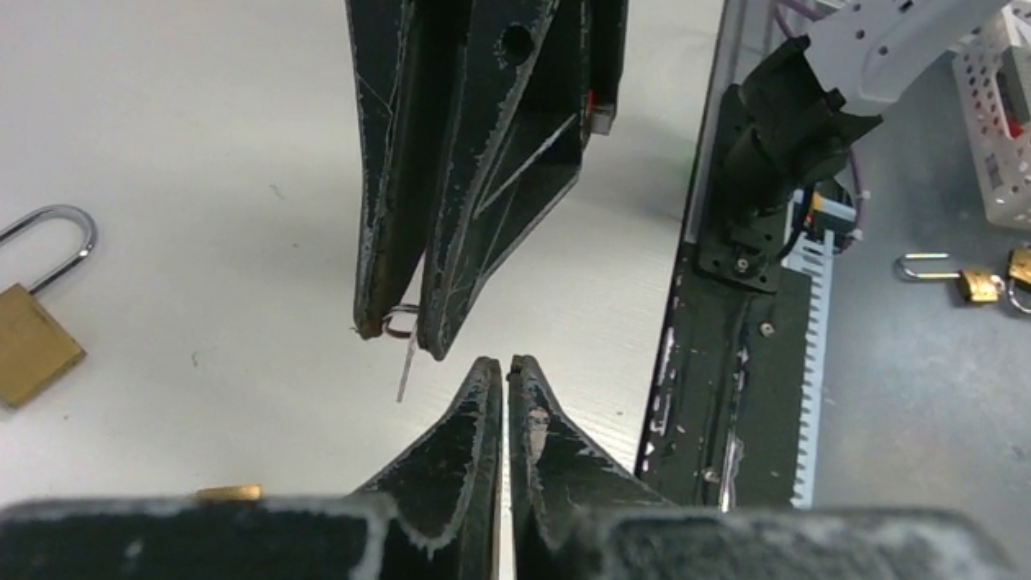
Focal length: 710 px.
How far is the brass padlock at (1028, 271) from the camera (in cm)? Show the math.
True span ≈ 6.4 cm
Edge pixels: (1028, 243), (1028, 313)
Apparent span = 313 - 243 = 70 px
Distance from the camera = focal length × true span / apparent span = 710 × 6.4 / 70 = 64.9 cm
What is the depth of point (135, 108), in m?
0.53
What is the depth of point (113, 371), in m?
0.46
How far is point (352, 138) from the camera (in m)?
0.56
